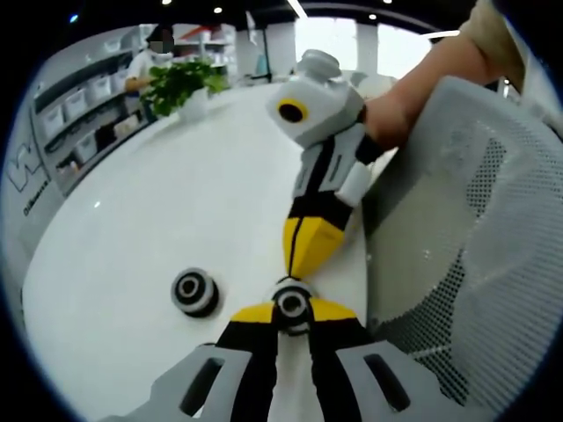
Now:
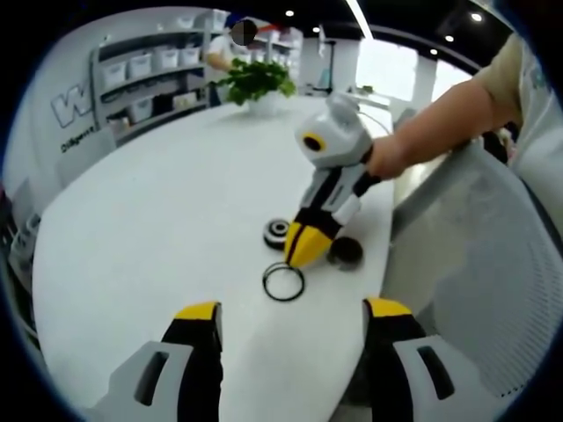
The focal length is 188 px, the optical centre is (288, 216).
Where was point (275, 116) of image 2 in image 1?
[209, 116]
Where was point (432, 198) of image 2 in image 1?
[417, 171]
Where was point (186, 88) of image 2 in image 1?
[126, 113]
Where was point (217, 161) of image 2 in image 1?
[138, 192]
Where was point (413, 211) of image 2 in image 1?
[392, 195]
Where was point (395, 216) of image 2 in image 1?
[367, 207]
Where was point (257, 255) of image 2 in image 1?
[177, 327]
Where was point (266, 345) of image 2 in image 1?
out of view
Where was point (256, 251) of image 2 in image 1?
[175, 322]
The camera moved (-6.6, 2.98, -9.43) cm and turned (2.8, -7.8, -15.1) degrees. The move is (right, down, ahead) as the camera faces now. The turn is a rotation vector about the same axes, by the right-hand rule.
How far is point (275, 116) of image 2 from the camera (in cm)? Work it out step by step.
In image 1: (209, 116)
Lens distortion: too large to triangulate
Depth ~ 78.4 cm
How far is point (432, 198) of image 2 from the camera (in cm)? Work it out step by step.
In image 1: (417, 171)
Lens distortion: too large to triangulate
Depth ~ 23.8 cm
